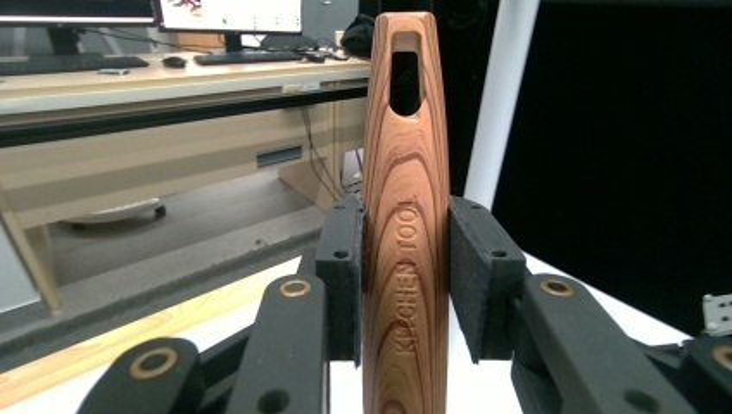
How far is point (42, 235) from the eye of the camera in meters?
1.407

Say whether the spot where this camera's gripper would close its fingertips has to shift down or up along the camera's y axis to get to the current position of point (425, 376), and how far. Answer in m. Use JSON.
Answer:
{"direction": "down", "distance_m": 0.035}

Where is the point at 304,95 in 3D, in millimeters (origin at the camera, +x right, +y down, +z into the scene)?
(-196, -356, 1193)

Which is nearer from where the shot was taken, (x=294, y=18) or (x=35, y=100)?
(x=35, y=100)

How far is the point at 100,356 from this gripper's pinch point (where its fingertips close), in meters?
0.491

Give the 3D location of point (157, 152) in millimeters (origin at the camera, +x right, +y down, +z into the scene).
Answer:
(-721, -190, 1291)

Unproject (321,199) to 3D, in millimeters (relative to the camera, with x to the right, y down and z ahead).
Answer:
(-225, -41, 1906)

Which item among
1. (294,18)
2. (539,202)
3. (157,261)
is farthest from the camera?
(294,18)

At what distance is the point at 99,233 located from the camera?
165.3 cm

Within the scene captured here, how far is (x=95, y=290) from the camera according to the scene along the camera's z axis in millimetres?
1347

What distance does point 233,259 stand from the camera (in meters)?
1.542

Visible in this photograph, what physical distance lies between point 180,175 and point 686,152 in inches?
59.70

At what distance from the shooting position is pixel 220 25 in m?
1.557

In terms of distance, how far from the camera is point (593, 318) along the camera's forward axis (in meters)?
0.060

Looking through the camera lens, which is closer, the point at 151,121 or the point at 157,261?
the point at 151,121

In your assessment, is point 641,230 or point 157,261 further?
point 157,261

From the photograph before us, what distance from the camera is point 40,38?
138.1cm

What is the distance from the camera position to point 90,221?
1.599 meters

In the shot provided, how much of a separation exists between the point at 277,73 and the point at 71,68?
2.180 feet

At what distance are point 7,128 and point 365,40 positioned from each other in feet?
4.516

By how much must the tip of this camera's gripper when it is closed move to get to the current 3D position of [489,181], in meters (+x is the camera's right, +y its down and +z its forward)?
(0.079, -0.026, 0.155)

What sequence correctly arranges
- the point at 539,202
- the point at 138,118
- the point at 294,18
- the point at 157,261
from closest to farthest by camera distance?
the point at 138,118, the point at 539,202, the point at 157,261, the point at 294,18

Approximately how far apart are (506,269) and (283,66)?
1619 mm

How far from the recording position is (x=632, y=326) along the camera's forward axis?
1.568 ft

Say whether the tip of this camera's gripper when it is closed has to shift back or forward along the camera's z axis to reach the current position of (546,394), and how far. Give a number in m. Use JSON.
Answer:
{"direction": "back", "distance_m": 0.052}

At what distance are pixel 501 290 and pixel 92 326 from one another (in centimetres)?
157.4

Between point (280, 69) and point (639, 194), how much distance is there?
1.283 meters
